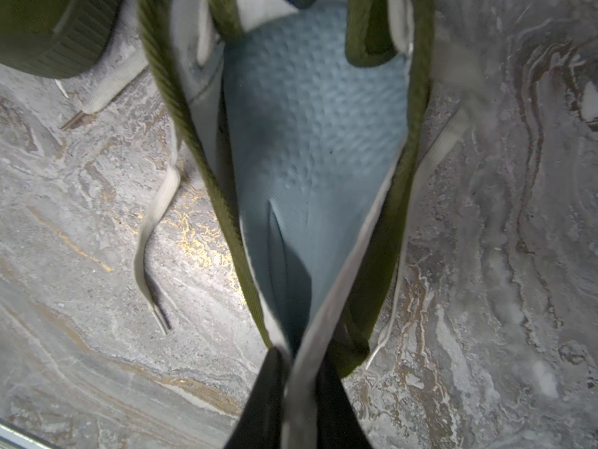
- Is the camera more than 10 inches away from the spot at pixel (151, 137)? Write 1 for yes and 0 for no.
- 0
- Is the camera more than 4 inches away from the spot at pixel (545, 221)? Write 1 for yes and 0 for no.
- 1
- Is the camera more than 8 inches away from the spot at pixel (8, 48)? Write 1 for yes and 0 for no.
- 0
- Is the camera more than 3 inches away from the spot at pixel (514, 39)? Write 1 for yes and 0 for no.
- 1
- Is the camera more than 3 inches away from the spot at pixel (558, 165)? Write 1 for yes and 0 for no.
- 1
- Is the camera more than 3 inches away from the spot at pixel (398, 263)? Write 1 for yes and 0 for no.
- 1
